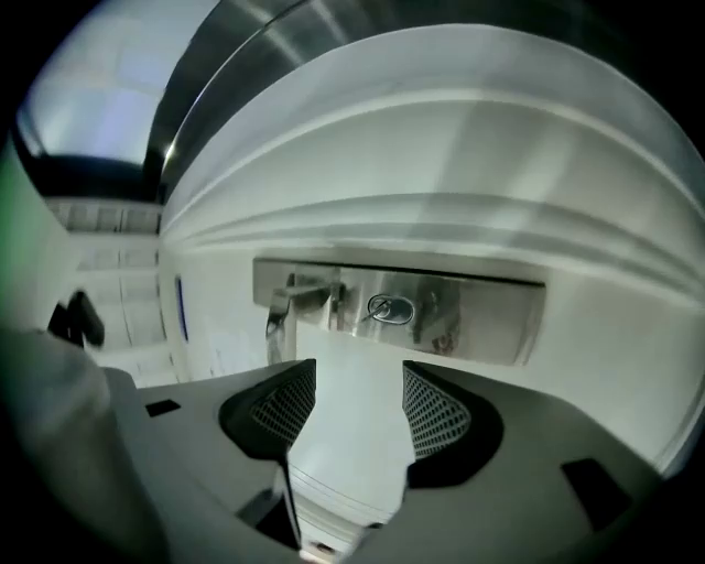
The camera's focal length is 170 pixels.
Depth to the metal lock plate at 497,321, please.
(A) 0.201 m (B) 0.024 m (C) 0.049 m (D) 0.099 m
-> (D) 0.099 m
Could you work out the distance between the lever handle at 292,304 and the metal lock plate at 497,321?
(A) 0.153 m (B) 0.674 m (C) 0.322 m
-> (A) 0.153 m
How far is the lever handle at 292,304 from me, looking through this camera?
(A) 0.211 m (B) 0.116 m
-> (B) 0.116 m
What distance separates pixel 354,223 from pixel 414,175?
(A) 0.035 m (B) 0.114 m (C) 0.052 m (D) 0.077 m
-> (C) 0.052 m
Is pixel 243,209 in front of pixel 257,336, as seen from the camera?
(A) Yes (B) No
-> (A) Yes
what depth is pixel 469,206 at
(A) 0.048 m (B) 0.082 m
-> (B) 0.082 m
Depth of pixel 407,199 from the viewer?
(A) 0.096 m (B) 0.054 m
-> (A) 0.096 m
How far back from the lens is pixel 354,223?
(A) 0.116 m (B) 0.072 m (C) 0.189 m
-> (A) 0.116 m
